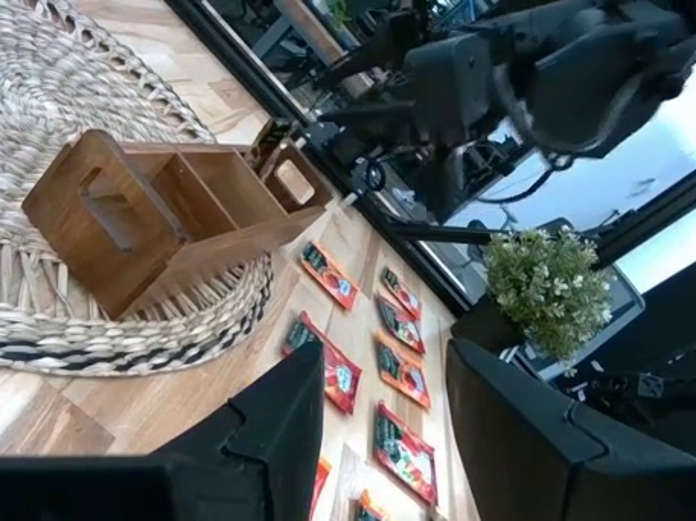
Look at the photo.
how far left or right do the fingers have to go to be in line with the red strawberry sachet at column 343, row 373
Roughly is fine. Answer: left: 1 cm
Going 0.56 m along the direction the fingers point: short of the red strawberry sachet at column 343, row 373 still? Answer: nope
